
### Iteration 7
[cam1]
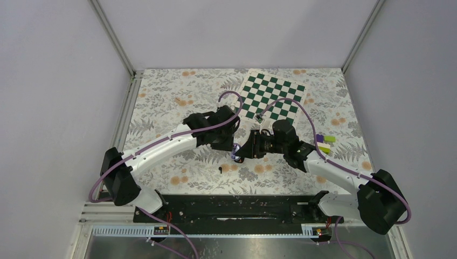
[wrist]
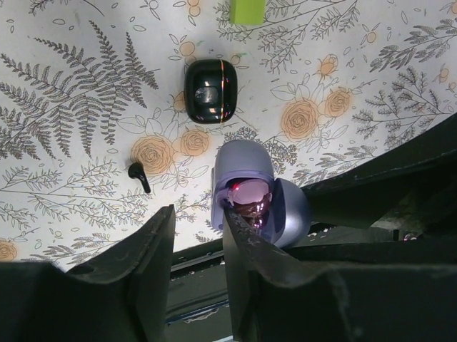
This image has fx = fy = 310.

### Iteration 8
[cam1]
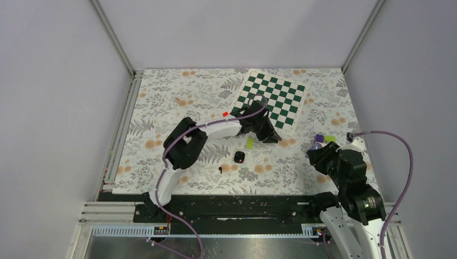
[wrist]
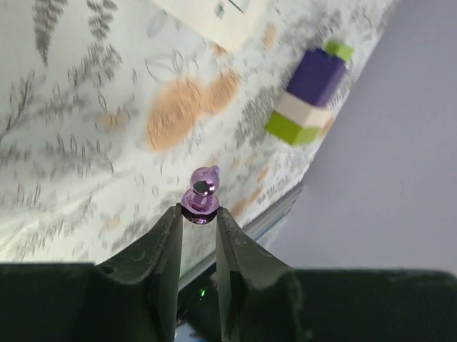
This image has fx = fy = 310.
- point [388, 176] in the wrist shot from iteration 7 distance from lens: 13 centimeters.

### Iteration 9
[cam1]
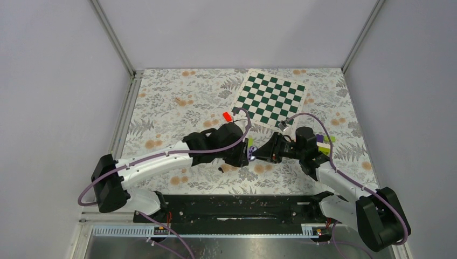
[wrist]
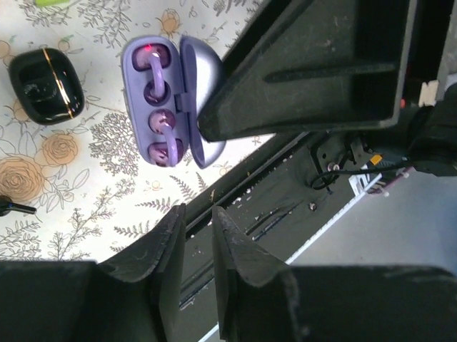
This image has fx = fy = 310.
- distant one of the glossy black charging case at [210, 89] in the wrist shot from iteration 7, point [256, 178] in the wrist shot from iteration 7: The glossy black charging case at [210, 89] in the wrist shot from iteration 7.
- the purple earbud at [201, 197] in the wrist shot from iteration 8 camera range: 14 centimeters.
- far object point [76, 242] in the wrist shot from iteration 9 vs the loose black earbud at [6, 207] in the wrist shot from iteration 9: Point [76, 242] in the wrist shot from iteration 9.
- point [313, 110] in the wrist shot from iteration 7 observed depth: 31 centimeters.
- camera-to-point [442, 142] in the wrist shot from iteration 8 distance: 47 centimeters.
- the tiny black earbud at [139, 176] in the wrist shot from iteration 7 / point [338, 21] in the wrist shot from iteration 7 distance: 22 centimeters.
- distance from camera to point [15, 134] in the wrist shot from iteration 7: 24 centimeters.
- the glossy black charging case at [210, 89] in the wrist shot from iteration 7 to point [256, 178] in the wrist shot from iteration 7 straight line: 14 centimeters.
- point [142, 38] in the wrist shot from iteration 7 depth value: 24 centimeters.
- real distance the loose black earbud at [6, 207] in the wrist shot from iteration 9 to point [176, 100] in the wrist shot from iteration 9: 17 centimeters.
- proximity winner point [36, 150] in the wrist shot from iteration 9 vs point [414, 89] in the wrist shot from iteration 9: Point [414, 89] in the wrist shot from iteration 9.
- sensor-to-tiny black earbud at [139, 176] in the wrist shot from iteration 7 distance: 27 centimeters.
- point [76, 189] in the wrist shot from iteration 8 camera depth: 15 centimeters.
